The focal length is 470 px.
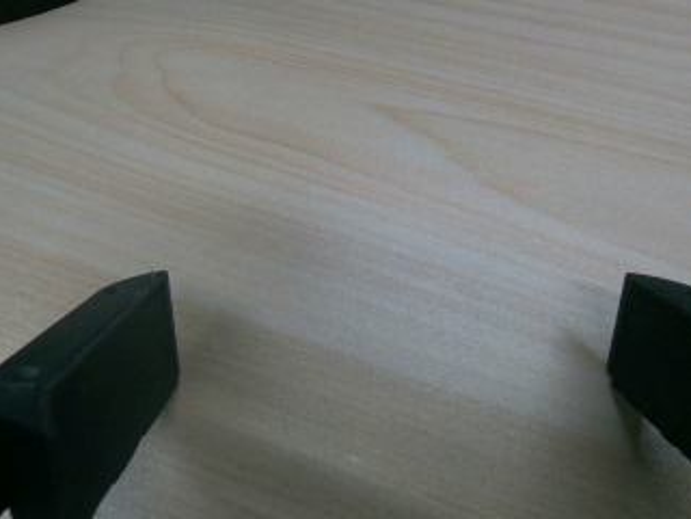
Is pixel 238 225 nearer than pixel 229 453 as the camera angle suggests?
No

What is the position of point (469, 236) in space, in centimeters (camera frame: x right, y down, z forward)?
(3.0, -0.5, 11.3)

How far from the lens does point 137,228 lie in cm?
11.5

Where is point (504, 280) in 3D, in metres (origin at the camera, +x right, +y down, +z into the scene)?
(0.037, 0.005, 0.108)

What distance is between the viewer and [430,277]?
10.8cm

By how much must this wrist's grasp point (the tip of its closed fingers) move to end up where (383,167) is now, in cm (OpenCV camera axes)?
(0.0, -3.0, 1.0)

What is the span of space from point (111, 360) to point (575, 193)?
11.0 cm

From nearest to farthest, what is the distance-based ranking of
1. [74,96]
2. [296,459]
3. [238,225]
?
[296,459] → [238,225] → [74,96]

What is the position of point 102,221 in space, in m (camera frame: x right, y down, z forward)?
(-0.060, -0.009, 0.116)

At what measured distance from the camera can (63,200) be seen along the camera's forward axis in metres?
0.119

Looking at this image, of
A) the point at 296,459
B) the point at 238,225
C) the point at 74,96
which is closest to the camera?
the point at 296,459

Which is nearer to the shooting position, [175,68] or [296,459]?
[296,459]

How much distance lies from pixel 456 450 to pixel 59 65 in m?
0.154

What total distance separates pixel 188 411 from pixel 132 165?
2.66 inches

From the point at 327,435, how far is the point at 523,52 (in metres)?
0.124

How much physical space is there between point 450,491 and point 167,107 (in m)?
0.121

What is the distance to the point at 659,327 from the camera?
0.245 feet

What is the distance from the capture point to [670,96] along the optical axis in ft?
0.437

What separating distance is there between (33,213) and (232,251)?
0.173 feet

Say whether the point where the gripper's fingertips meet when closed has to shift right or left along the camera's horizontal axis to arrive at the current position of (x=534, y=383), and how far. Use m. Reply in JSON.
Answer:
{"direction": "right", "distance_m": 0.030}

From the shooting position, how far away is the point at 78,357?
0.187ft

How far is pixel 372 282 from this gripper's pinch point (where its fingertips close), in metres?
0.006

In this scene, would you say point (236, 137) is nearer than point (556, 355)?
No

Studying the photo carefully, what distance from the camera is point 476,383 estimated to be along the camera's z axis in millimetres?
97

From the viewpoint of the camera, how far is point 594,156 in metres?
0.123

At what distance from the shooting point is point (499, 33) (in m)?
0.146

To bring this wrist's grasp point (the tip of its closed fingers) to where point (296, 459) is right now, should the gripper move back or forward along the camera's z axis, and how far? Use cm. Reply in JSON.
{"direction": "back", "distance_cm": 2.1}
